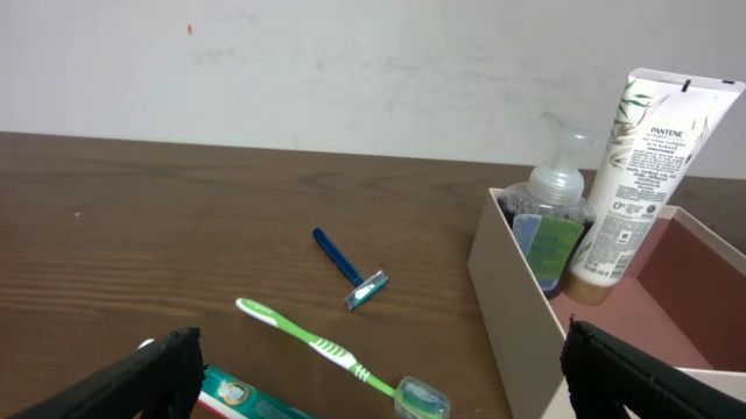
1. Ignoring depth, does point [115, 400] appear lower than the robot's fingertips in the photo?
yes
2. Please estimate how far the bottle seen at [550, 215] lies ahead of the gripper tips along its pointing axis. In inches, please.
8.0 inches
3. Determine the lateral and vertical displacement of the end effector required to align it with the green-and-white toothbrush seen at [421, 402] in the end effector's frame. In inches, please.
1.1 inches right, 5.6 inches down
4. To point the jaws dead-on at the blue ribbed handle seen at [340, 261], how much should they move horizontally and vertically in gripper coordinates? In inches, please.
1.4 inches left, 5.3 inches down
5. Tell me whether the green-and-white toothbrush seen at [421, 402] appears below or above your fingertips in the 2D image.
below
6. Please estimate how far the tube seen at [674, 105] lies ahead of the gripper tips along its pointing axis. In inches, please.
8.4 inches
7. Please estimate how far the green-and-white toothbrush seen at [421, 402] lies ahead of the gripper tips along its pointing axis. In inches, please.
3.6 inches
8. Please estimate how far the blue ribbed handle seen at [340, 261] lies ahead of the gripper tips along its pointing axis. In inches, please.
9.4 inches
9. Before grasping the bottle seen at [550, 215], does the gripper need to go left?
no
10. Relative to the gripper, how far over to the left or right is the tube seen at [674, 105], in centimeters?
22.1 centimeters right
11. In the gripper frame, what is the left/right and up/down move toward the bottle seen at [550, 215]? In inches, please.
5.6 inches right, 2.6 inches down
